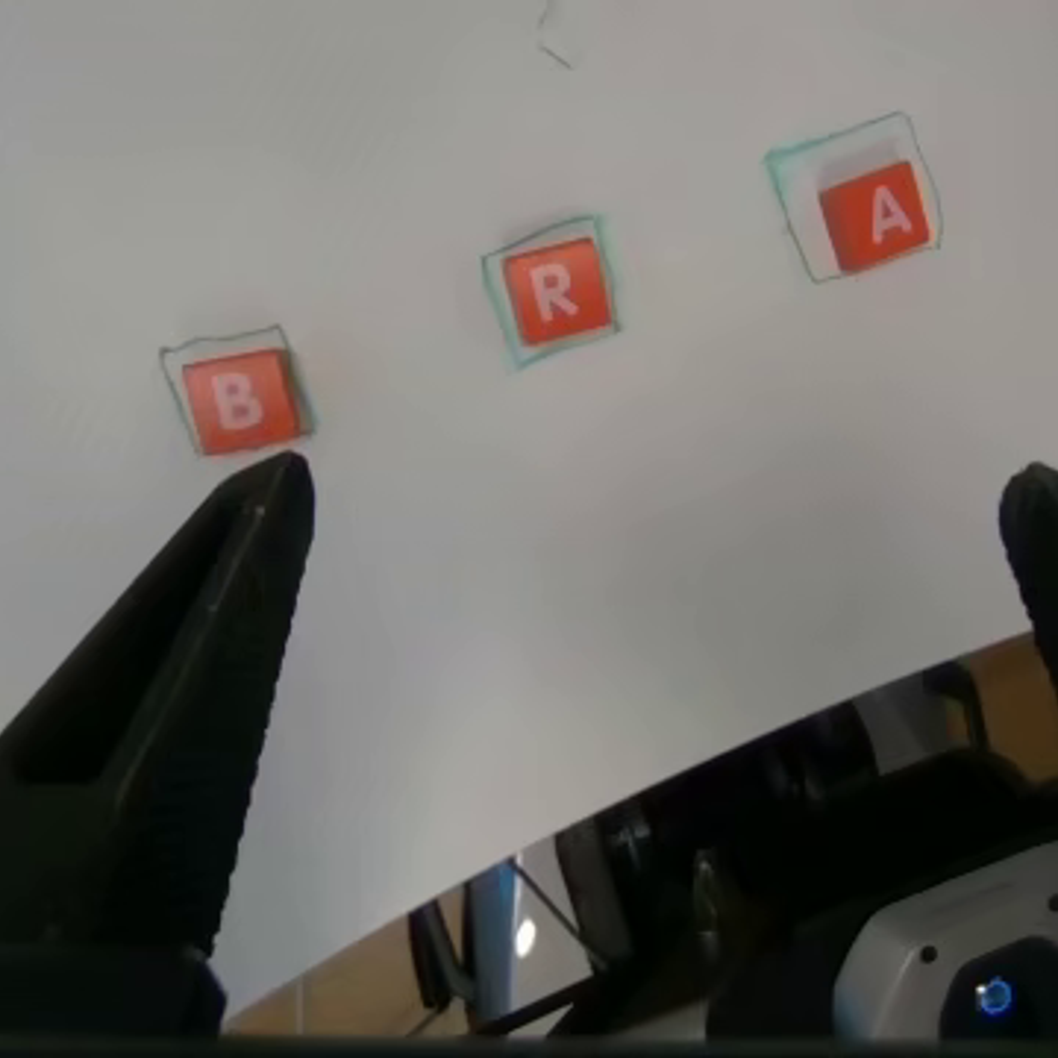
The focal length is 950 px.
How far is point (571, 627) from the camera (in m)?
0.348
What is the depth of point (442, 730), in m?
0.345
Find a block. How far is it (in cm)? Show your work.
Location: (871, 207)
Opposite edges: (830, 231), (920, 202)
Size in the image = √((920 - 830)² + (231 - 202)²) = 95 px
Real size ≈ 3.3 cm
Distance = focal length × real size / size in the image = 950 × 3.3 / 95 = 33.0 cm
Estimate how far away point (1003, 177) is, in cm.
35.1
